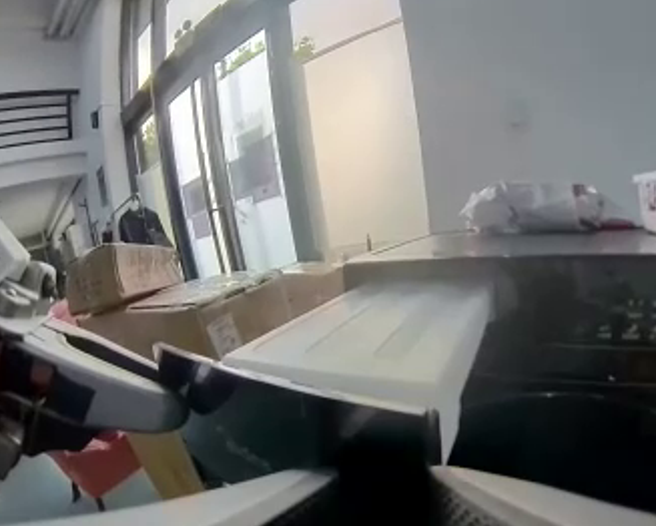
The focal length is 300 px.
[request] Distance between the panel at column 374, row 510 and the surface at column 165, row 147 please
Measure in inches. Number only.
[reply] 133.7
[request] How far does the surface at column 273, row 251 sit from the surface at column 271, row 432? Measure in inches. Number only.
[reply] 85.0
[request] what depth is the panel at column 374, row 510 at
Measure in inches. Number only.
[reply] 3.4
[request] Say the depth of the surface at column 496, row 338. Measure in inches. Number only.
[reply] 11.2
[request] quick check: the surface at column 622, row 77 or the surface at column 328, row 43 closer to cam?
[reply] surface at column 622, row 77
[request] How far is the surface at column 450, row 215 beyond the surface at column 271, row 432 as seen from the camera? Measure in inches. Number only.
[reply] 40.3
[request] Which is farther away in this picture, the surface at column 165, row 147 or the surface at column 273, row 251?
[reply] surface at column 165, row 147
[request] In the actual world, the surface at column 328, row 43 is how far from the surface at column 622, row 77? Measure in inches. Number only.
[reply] 61.8
